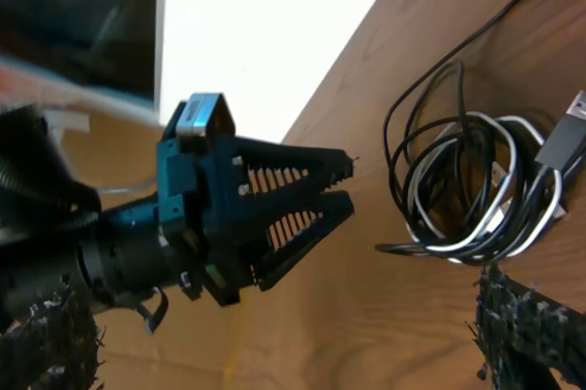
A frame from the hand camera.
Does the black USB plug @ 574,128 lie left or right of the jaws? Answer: right
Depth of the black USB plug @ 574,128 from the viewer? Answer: I'd estimate 182 millimeters.
